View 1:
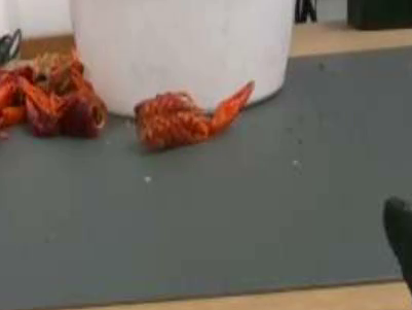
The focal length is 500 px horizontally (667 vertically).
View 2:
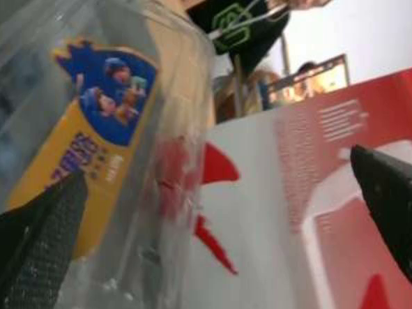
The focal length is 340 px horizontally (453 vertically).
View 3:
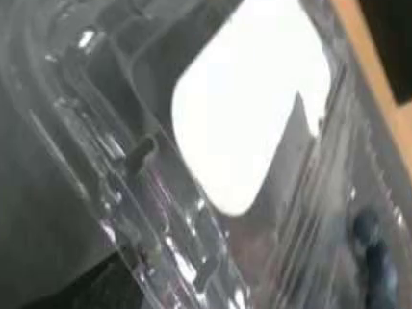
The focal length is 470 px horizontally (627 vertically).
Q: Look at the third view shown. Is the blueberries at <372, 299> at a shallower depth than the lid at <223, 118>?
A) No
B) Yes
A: A
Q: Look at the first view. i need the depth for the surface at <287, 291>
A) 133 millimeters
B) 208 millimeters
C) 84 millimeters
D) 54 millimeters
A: B
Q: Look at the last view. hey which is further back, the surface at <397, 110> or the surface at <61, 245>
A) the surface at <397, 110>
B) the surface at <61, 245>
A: A
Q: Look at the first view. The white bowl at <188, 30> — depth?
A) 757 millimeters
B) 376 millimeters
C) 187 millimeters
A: B
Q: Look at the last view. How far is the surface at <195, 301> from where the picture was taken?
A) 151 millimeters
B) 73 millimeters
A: A
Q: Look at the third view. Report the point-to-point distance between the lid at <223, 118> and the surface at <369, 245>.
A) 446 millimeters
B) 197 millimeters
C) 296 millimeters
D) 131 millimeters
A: D
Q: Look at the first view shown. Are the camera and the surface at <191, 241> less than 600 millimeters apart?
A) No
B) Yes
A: B
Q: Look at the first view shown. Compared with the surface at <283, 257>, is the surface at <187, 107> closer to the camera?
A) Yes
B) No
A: B
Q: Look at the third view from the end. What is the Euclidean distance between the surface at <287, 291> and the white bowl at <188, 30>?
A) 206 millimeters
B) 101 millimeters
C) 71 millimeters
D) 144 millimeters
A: A
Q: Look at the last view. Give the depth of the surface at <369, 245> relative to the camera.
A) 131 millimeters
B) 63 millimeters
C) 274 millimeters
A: C
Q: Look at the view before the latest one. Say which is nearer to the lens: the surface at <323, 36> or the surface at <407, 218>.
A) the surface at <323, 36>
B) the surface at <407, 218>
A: B
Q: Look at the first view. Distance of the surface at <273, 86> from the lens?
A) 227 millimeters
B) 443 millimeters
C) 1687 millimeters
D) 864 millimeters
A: B
